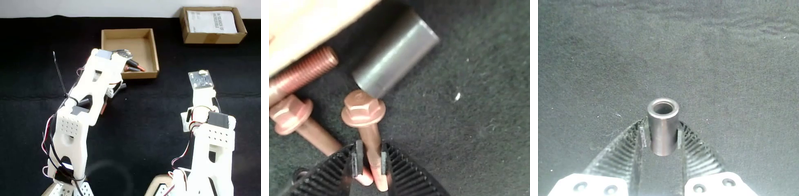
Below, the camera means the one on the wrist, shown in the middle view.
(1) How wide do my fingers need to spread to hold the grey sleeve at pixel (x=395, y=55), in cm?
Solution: 1.7 centimetres
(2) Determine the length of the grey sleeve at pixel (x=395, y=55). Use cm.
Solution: 3.6 centimetres
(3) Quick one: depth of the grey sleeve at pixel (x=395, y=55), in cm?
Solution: 8.8 centimetres
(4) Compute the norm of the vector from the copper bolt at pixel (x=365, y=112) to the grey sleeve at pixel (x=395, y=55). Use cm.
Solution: 2.8 centimetres
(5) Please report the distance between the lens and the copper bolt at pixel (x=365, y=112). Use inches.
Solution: 3.9 inches
